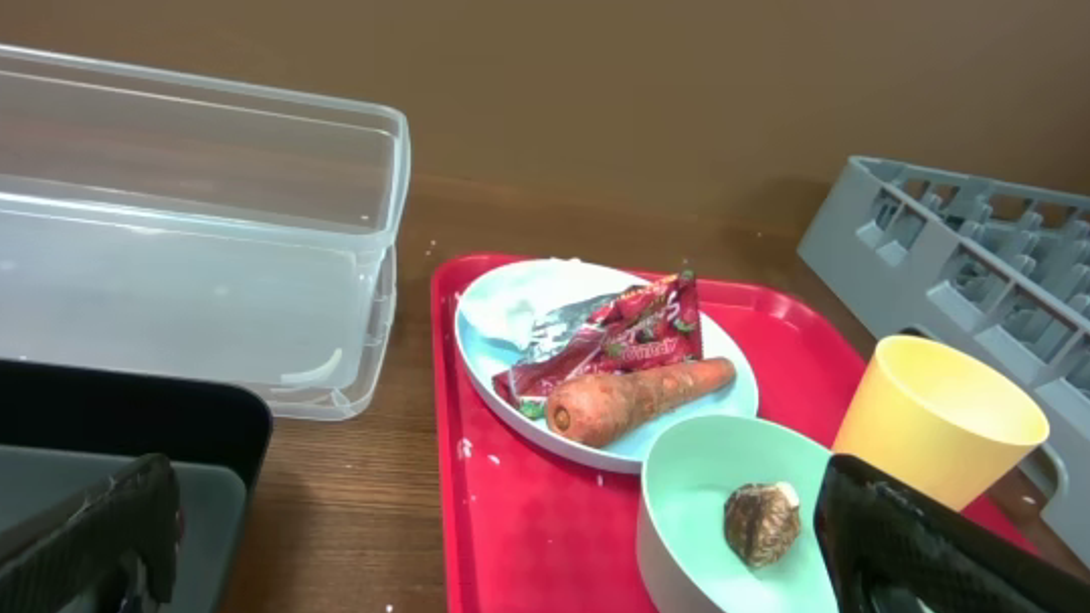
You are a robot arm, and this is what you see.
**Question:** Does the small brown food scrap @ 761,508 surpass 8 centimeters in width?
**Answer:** No.

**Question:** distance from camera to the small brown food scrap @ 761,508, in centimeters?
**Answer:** 29.0

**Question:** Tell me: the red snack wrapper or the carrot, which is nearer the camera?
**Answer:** carrot

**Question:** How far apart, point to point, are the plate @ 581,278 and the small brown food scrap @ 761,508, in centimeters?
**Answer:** 20.2

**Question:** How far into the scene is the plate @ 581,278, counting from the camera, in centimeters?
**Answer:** 45.7

